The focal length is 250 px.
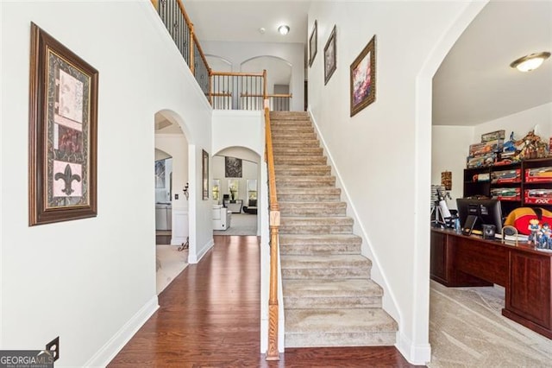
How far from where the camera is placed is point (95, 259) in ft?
5.99

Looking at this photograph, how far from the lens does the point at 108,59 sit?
199cm

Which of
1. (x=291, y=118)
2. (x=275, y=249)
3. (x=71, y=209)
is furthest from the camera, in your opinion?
(x=291, y=118)

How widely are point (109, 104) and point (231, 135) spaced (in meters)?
4.17

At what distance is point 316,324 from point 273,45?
8059mm

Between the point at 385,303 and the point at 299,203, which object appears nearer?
the point at 385,303

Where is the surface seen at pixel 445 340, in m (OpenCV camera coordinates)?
(1.46, 1.35, 2.18)

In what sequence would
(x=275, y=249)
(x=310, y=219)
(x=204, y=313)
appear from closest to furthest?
(x=275, y=249), (x=204, y=313), (x=310, y=219)

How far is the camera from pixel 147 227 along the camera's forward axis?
2629mm

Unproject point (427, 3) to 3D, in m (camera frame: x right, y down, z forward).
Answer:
(1.07, -1.27, 1.78)

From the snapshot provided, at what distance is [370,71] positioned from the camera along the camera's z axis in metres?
2.69

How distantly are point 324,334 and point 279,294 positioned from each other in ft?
1.61

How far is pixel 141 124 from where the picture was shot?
8.21 ft

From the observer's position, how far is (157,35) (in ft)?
9.29

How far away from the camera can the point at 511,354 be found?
201 cm

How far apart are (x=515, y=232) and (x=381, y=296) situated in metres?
1.68

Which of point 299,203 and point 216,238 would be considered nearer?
point 299,203

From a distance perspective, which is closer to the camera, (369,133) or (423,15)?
(423,15)

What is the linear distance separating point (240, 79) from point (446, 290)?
7859 millimetres

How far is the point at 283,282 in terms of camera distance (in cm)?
262

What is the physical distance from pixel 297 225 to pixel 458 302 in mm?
2039

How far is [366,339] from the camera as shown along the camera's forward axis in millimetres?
2143

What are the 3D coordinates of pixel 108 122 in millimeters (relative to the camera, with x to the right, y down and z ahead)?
(-1320, -485, 1989)
